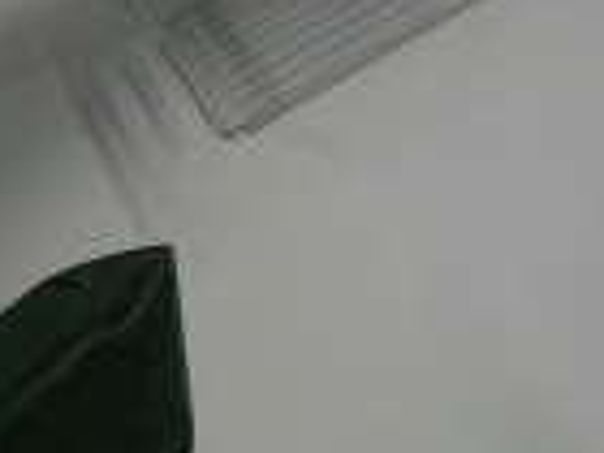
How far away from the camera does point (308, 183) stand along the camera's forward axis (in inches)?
11.65

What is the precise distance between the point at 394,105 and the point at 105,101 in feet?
0.391

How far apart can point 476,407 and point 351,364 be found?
3.7 cm

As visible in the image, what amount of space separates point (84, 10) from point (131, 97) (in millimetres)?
80

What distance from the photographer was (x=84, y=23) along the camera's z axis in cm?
41.8

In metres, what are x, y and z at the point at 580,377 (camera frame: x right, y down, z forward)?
(0.064, 0.035, 0.211)

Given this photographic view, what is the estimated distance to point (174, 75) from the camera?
36.7 cm

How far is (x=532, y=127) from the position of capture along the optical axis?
0.900ft

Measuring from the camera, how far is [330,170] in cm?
29.6

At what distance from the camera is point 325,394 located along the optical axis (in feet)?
0.783

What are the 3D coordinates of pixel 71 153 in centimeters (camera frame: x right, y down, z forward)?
(-7.8, -2.6, 35.5)

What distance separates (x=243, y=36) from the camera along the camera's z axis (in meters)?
0.366

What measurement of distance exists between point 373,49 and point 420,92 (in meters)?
0.034

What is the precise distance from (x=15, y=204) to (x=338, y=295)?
13.8 cm

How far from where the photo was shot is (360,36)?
1.112ft

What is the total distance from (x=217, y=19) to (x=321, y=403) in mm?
194

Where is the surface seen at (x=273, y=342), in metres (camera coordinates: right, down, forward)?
(-0.006, 0.031, 0.257)

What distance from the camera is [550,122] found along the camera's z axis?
0.272 meters
